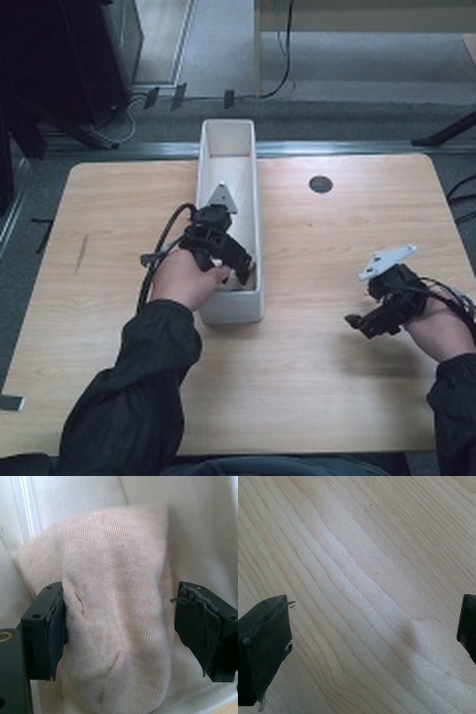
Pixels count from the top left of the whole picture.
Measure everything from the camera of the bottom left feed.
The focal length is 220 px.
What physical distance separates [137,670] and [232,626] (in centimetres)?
5.3

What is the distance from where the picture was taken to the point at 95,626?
99 mm

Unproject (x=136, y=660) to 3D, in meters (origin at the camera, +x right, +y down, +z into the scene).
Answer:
(0.008, 0.033, 0.109)

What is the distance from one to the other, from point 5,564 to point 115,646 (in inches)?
3.52

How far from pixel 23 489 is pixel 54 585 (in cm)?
8.4

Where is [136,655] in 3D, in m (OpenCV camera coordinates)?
(0.008, 0.030, 0.108)

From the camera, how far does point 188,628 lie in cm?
9.8

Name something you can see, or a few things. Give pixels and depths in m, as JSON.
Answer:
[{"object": "sock", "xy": [114, 605], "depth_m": 0.108}]

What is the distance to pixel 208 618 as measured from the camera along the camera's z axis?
84mm

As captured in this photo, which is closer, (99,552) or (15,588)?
(99,552)

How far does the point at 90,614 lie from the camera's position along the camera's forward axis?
0.327 ft

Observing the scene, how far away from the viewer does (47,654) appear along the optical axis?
0.074 meters

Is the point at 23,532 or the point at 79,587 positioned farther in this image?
the point at 23,532

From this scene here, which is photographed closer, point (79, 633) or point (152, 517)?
point (79, 633)

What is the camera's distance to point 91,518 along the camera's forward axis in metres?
0.114

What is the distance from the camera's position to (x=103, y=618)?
10.2cm

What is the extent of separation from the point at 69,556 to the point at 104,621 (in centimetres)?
3.5

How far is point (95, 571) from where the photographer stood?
10.5cm
